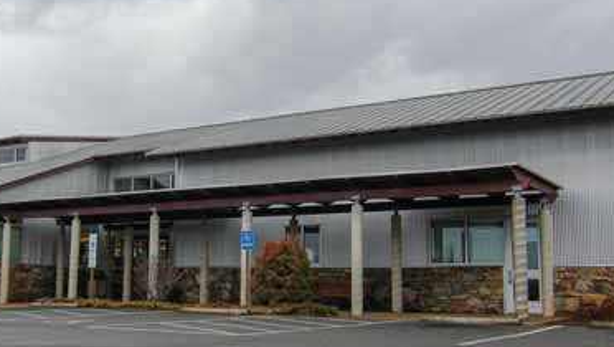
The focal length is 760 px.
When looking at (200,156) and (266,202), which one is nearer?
(266,202)

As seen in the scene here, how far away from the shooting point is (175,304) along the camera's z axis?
2296 centimetres

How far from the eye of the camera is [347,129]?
24.8 m

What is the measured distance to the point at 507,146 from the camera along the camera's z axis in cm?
2255

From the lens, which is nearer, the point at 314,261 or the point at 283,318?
the point at 283,318

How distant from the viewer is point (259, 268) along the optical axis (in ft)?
69.7

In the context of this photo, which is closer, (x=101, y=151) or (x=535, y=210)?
(x=535, y=210)

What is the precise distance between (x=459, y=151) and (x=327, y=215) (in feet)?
15.2

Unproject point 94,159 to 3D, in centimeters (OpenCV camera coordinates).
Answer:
(-865, -57, 3034)

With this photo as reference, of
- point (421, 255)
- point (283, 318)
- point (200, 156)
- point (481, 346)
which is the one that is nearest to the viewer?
point (481, 346)

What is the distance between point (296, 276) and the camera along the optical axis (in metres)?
20.7

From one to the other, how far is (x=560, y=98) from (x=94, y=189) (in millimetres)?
17935

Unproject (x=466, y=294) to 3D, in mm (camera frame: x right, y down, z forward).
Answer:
(4499, 3479, 22274)

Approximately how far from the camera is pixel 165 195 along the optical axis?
23.5 metres

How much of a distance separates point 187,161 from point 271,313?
986cm

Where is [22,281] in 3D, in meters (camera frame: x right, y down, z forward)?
(-10.77, 4.09, 27.75)

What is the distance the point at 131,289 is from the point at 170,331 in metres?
14.4

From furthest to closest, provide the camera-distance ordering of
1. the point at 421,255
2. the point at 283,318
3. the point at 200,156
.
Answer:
the point at 200,156 → the point at 421,255 → the point at 283,318

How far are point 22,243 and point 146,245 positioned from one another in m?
4.74

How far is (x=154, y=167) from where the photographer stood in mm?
29966

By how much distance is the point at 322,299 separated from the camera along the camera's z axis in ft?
78.3

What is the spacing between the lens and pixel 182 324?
16360 millimetres

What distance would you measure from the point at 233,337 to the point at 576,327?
762 centimetres
